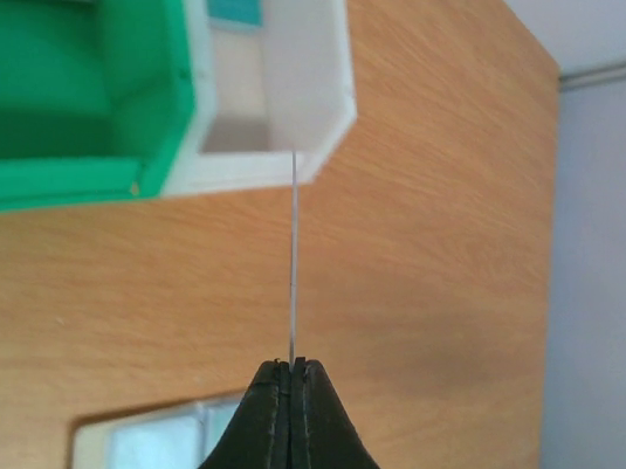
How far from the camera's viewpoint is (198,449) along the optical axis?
29.9cm

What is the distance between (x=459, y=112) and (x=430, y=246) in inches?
6.85

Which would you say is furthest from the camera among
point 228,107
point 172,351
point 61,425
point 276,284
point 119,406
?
point 276,284

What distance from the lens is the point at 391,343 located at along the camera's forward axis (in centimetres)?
46.1

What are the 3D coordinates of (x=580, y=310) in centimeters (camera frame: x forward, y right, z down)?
(75.9, 43.0, 12.2)

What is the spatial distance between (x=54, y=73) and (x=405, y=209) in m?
0.342

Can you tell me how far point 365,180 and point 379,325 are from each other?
5.51 inches

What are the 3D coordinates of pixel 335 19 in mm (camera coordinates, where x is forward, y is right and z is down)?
(288, 14, -137)

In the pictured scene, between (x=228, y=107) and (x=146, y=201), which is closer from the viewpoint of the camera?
(x=146, y=201)

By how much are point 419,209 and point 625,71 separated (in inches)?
21.20

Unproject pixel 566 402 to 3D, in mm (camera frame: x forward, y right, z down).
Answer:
(751, 403, 267)

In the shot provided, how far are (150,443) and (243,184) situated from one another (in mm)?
171

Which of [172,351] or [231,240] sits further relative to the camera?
[231,240]

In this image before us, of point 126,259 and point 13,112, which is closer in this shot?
point 13,112

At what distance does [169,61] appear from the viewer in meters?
0.209

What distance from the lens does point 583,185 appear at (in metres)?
0.788

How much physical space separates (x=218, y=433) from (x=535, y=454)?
24.44 inches

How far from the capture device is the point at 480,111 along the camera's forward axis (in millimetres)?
600

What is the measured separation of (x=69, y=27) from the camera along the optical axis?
0.242 m

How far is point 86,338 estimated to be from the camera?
0.833 ft

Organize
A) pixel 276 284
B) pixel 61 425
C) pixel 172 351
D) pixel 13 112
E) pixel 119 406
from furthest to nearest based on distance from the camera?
pixel 276 284 → pixel 172 351 → pixel 119 406 → pixel 61 425 → pixel 13 112

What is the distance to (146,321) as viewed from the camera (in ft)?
0.918

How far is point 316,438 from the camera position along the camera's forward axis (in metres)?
0.064
